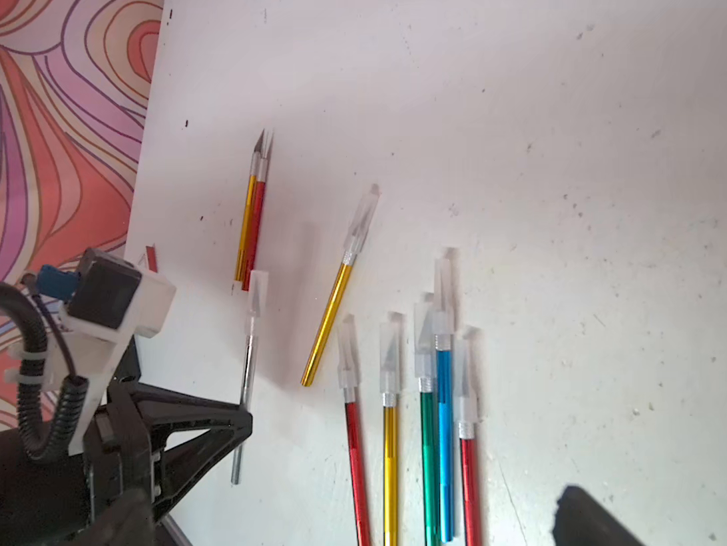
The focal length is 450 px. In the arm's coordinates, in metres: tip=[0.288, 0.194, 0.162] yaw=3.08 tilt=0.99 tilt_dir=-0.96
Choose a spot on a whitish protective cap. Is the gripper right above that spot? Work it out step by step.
Whitish protective cap: at (358, 229)
Going straight down, the gripper lands at: (592, 443)
Gap right in the image ≈ -0.139 m
Gap up in the image ≈ 0.122 m
Image right, in the arm's axes = (cos(yaw), sin(yaw)) = (cos(3.08), sin(3.08)) = (-0.998, 0.062)
Image up, in the arm's axes = (-sin(yaw), cos(yaw)) = (-0.062, -0.998)
Move = gap right · image right + gap up · image up = -0.139 · (-0.998, 0.062) + 0.122 · (-0.062, -0.998) = (0.131, -0.130) m
New position = tip + move = (0.288, 0.194) + (0.131, -0.130) = (0.419, 0.064) m
Length of the move = √(0.131² + (-0.130)²) = 0.185 m
Lined up (within 0.02 m)? 0.185 ≥ 0.02, so no
